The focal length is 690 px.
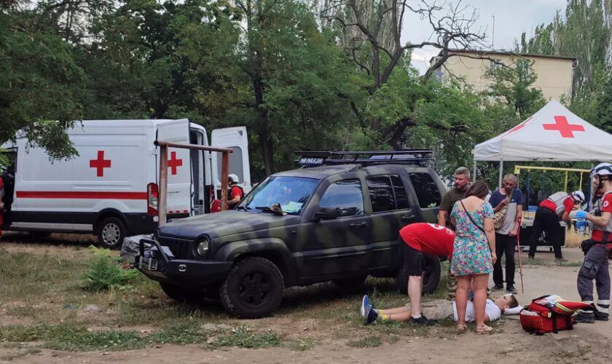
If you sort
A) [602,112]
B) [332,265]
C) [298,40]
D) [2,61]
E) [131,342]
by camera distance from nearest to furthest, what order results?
[131,342] → [332,265] → [2,61] → [298,40] → [602,112]

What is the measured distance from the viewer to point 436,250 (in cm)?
759

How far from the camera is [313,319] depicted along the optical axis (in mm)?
7867

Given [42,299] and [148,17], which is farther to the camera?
[148,17]

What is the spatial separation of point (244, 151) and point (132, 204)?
3.40 m

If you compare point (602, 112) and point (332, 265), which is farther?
point (602, 112)

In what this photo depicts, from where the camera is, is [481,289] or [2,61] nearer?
[481,289]

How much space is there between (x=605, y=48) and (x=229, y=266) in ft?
168

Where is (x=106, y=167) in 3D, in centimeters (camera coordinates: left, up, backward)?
(396, 30, -1367)

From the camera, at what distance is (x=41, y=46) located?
10898 millimetres

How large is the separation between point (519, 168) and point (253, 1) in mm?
10071

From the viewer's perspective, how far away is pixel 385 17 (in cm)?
3167

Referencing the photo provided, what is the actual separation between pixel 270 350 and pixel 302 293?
3.24 meters

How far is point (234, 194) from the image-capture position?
42.1 ft

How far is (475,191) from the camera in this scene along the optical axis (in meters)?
7.40

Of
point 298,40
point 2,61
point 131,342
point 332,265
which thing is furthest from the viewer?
point 298,40

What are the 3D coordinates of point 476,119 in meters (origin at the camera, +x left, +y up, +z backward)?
(-5.73, 2.11, -23.16)

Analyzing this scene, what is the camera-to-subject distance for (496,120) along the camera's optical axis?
25.6 metres

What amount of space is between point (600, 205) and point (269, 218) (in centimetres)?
372

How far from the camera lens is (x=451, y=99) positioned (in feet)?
75.4

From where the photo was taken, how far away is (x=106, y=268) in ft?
30.6

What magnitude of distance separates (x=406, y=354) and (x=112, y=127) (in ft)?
29.5

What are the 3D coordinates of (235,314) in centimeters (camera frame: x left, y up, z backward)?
(78, -148, -766)
